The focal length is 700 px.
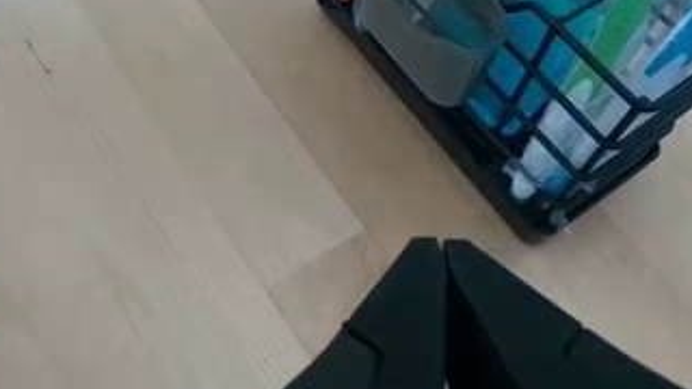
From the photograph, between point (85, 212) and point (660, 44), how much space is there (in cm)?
21.4

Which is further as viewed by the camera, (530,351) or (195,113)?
(195,113)

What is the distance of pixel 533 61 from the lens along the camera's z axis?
0.232 m

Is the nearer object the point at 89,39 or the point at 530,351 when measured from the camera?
the point at 530,351

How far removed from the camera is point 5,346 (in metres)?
0.248

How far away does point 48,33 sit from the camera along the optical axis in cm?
30.9

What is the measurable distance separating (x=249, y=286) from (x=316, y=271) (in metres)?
0.026

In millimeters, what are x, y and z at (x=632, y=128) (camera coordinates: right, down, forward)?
(96, -22, 229)

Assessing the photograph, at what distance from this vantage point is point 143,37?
1.030 ft

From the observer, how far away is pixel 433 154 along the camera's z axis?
30.4 centimetres

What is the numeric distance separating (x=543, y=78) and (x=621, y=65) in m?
0.026

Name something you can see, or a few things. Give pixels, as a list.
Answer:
- black wire-mesh caddy [526, 70]

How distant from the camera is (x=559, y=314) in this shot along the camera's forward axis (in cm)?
7.8

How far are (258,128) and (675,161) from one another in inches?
7.55

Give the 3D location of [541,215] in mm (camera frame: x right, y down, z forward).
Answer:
(79, 8, 279)

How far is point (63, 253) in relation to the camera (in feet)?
0.870

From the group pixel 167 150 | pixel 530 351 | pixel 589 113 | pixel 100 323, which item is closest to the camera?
pixel 530 351

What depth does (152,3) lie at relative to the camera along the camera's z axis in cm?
32.4
